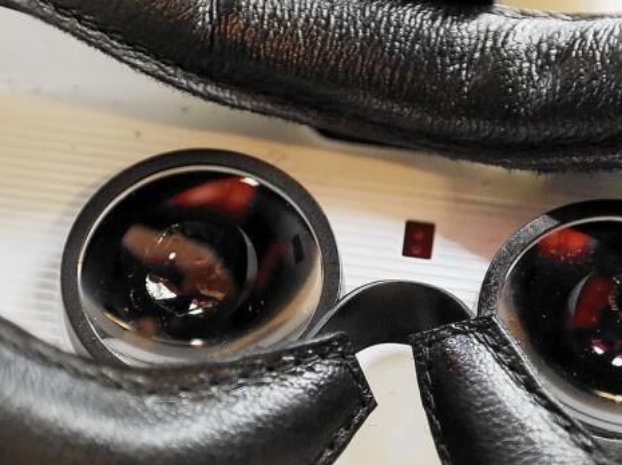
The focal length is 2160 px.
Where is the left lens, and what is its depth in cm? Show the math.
Pixel: (198, 261)
Edges: (66, 279), (329, 238)
Size in the image = √((329 − 66)² + (279 − 238)²) = 266 px
Physical size ≈ 3.9 cm
Distance = focal length × physical size / size in the image = 2160 × 3.9 / 266 = 31.7 cm
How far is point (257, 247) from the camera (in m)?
0.318
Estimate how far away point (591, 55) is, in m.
0.305
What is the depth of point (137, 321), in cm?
31.3
